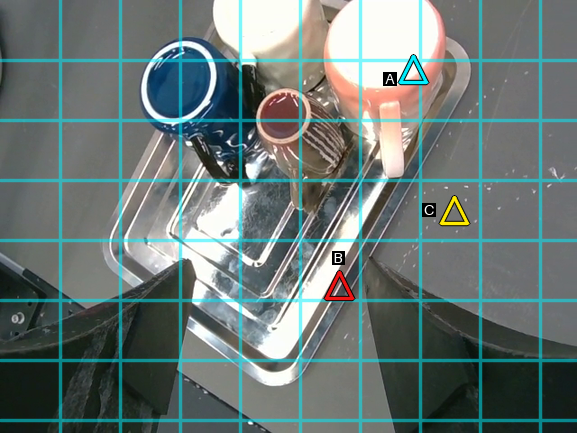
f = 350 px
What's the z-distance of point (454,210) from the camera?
29.9 cm
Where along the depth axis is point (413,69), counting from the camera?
22.9 cm
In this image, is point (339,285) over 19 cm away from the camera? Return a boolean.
True
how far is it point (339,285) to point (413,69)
18.5 cm
